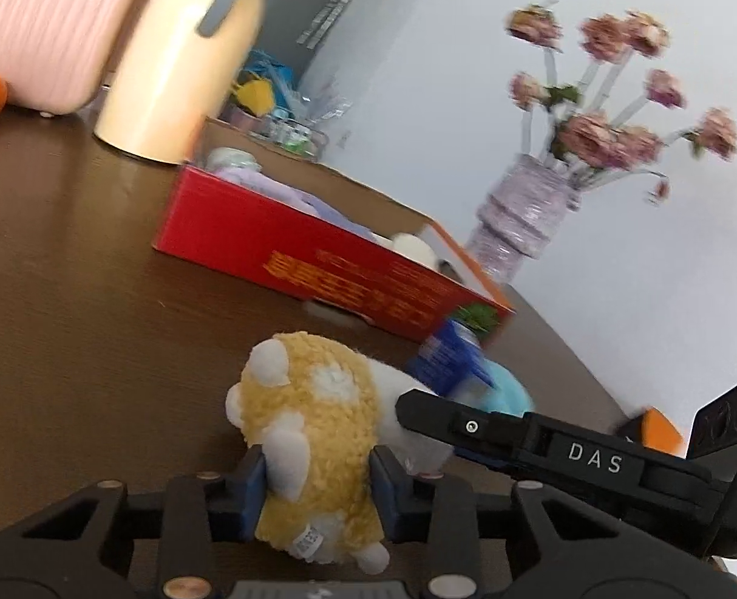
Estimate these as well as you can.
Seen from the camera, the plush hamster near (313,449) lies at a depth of 12.8 cm.
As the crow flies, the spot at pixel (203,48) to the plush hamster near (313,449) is 44.9 cm.
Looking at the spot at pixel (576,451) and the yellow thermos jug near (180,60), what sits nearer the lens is the spot at pixel (576,451).
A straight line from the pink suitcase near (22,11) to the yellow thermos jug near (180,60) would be 21.4 cm long.
